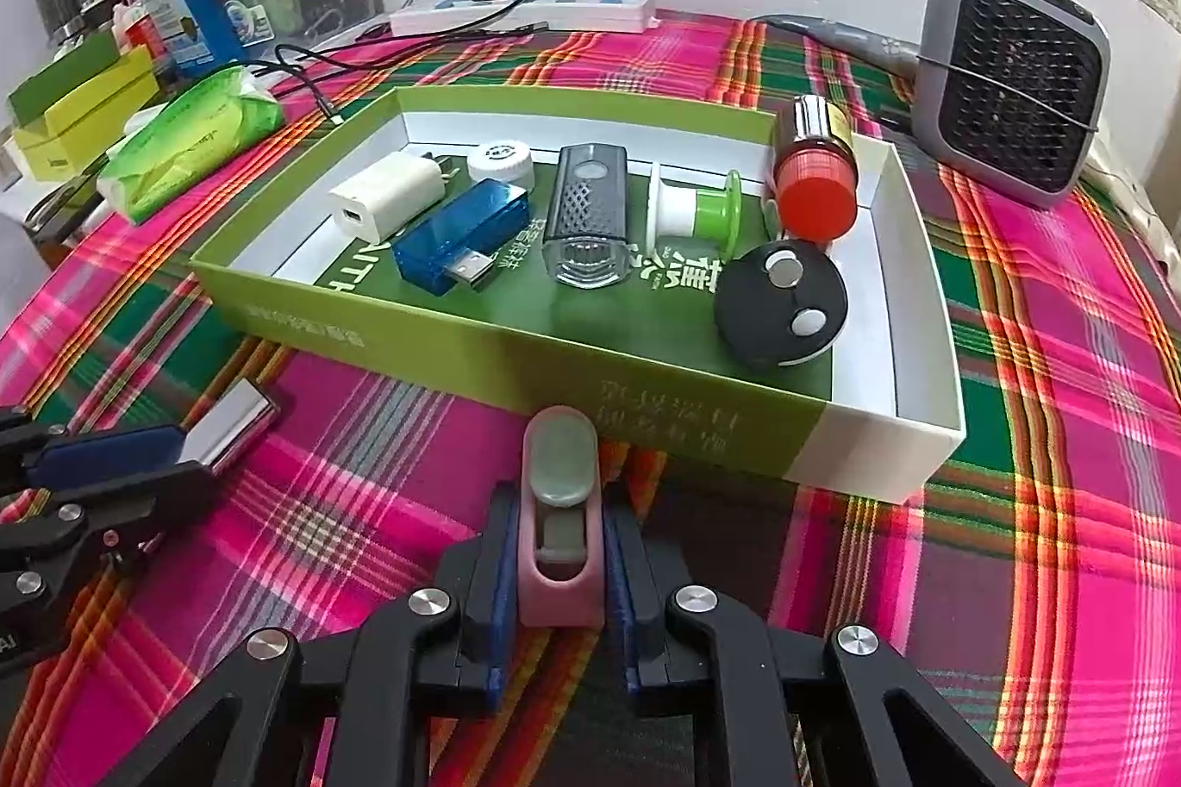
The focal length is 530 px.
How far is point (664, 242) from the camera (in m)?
0.189
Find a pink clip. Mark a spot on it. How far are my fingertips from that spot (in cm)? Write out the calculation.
Where the fingertips would meet: at (558, 512), depth ≈ 12.9 cm
Pink clip: at (565, 571), depth ≈ 10.5 cm
Ahead = object depth - fingertip depth = 10.5 - 12.9 = -2.4 cm
Right of the fingertips ≈ 0.1 cm
Down from the fingertips ≈ 0.6 cm
Distance = sqrt(ahead^2 + right^2 + down^2) = sqrt((-2.4)^2 + 0.1^2 + 0.6^2) = 2.5 cm
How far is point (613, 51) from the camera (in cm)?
34.5
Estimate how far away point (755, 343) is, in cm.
14.2
